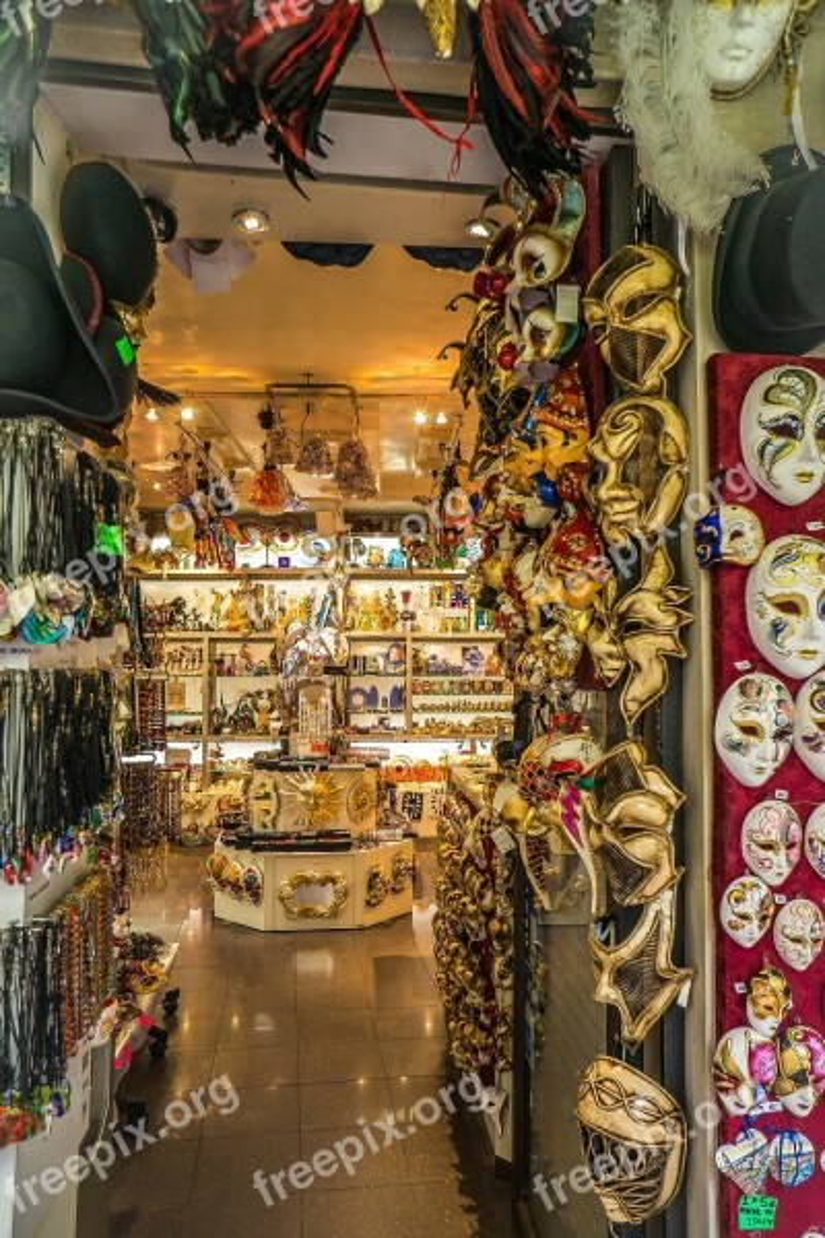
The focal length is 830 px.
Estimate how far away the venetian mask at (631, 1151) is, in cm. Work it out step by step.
Edges: (609, 1056), (643, 1224)
Real span ≈ 27.6 cm
Apparent span = √((643 − 609)² + (1224 − 1056)²) = 171 px
Depth = focal length × real span ÷ apparent span = 830 × 27.6 ÷ 171 = 134.0 cm
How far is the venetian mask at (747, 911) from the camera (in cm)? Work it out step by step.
Edges: (747, 875), (747, 949)
Real span ≈ 12.0 cm
Apparent span = 949 − 875 = 74 px
Depth = focal length × real span ÷ apparent span = 830 × 12.0 ÷ 74 = 134.6 cm
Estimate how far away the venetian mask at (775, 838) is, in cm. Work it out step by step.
Edges: (771, 799), (771, 887)
Real span ≈ 14.2 cm
Apparent span = 887 − 799 = 88 px
Depth = focal length × real span ÷ apparent span = 830 × 14.2 ÷ 88 = 133.9 cm
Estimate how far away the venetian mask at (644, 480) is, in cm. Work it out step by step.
Edges: (638, 395), (638, 540)
Real span ≈ 24.9 cm
Apparent span = 540 − 395 = 145 px
Depth = focal length × real span ÷ apparent span = 830 × 24.9 ÷ 145 = 142.5 cm
